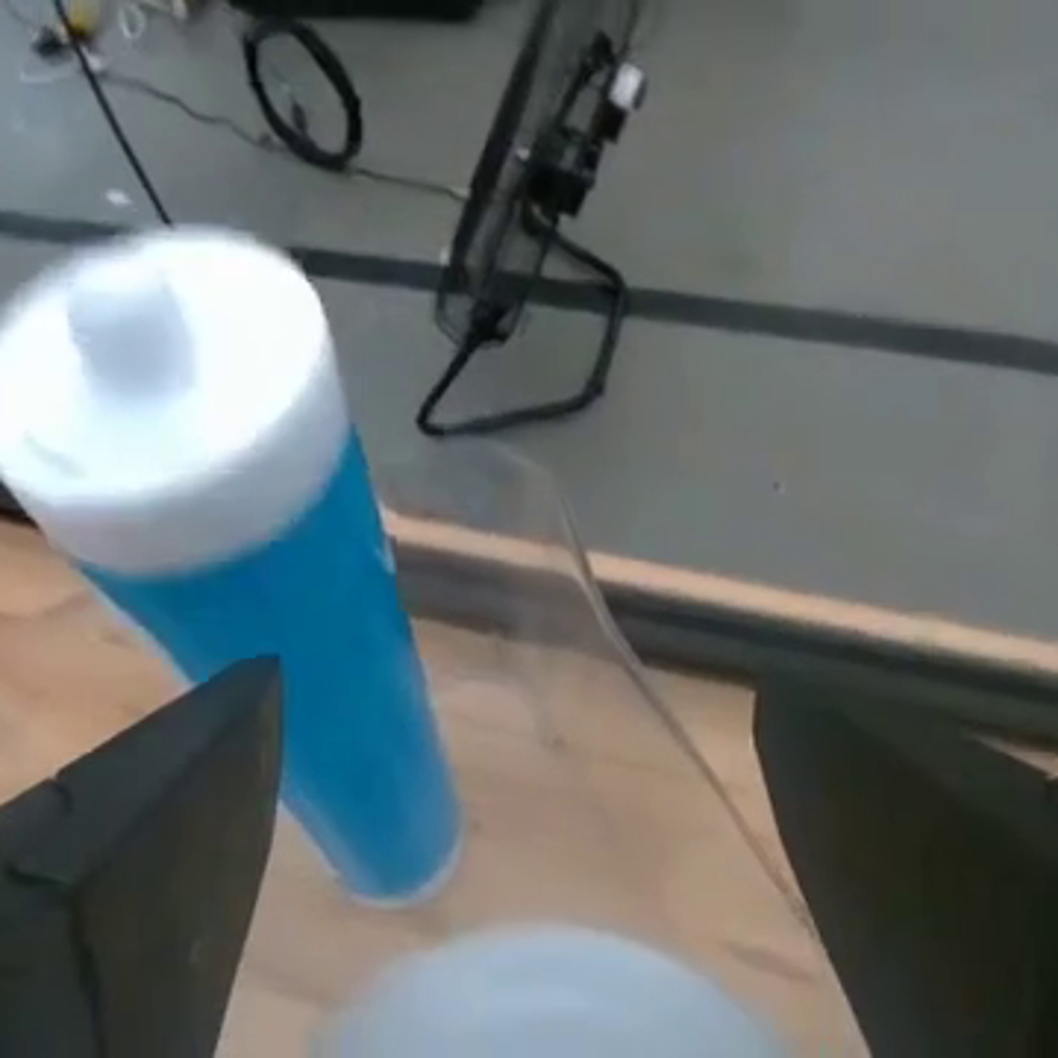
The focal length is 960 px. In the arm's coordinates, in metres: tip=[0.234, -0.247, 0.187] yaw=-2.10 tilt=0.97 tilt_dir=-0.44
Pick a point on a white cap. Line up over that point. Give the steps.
White cap: at (551, 997)
Where the gripper would land: (566, 996)
Error right in the image ≈ -0.004 m
Error up in the image ≈ 0.000 m
Image right, in the arm's axes = (cos(yaw), sin(yaw)) = (cos(-2.10), sin(-2.10)) = (-0.505, -0.863)
Image up, in the arm's axes = (-sin(yaw), cos(yaw)) = (0.863, -0.505)
Move = error right × image right + error up × image up = -0.004 × (-0.505, -0.863) + 0.000 × (0.863, -0.505) = (0.002, 0.003) m
New position = tip + move = (0.234, -0.247) + (0.002, 0.003) = (0.236, -0.244) m
Distance to move = √(0.002² + 0.003²) = 0.004 m
Lined up before the move (within 0.02 m)? 0.004 < 0.02, so yes
